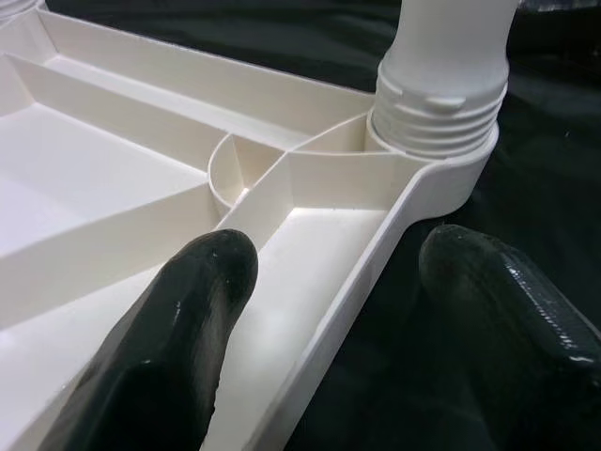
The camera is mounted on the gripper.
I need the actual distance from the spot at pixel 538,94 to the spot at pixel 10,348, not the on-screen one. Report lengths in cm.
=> 30.1 centimetres
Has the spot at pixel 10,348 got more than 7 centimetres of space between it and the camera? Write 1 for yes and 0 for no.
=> 1
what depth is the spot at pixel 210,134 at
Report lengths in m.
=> 0.193 metres
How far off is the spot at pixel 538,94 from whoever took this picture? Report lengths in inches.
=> 9.0 inches
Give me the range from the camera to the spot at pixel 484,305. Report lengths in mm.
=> 71 millimetres
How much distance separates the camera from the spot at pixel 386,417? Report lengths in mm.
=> 117 millimetres
